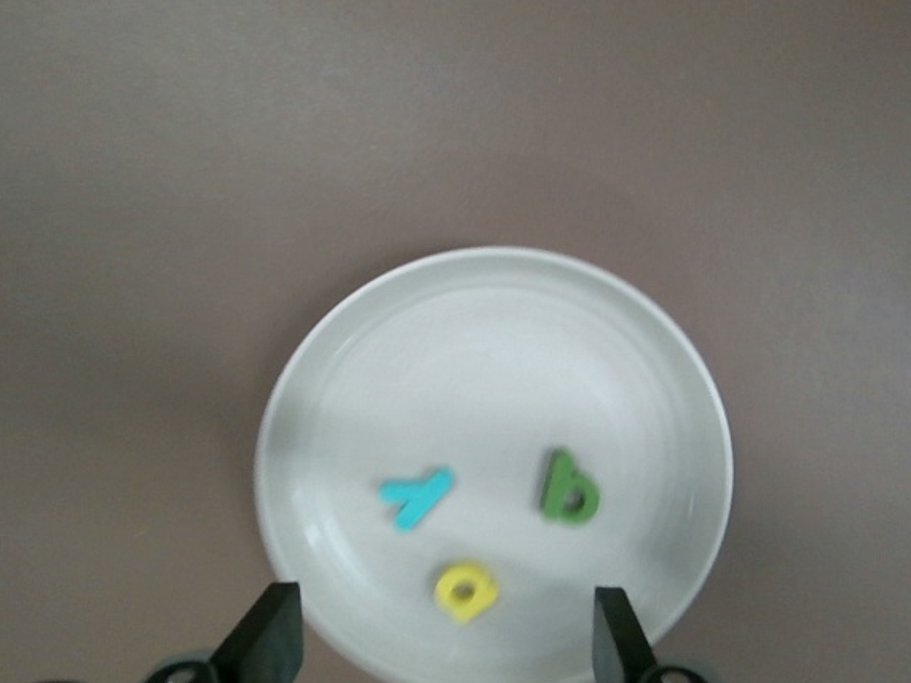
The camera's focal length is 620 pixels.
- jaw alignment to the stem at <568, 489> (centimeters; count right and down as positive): [4.6, 0.0]
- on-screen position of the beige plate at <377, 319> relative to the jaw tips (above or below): above
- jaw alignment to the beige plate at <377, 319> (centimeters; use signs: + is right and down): [-3.6, -7.6]
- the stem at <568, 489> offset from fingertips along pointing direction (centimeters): 11.4
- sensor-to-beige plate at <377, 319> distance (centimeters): 25.5
